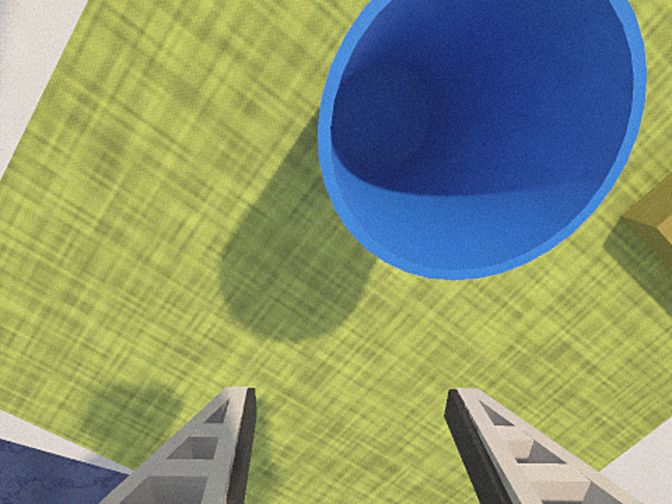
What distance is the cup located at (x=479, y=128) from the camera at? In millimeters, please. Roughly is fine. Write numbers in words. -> one hundred fifty-six millimetres
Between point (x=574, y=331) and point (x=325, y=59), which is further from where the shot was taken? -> point (x=574, y=331)
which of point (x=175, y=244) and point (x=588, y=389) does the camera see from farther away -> point (x=588, y=389)
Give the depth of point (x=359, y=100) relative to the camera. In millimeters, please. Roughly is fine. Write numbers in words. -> one hundred eighty-four millimetres
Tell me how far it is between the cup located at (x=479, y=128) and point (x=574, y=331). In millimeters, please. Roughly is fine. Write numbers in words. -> one hundred sixty-five millimetres
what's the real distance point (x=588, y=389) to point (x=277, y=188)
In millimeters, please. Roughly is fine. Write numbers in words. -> two hundred forty-two millimetres
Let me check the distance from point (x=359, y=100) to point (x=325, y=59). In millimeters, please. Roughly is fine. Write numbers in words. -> twenty-four millimetres
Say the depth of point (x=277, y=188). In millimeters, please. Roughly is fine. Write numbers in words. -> one hundred ninety-seven millimetres
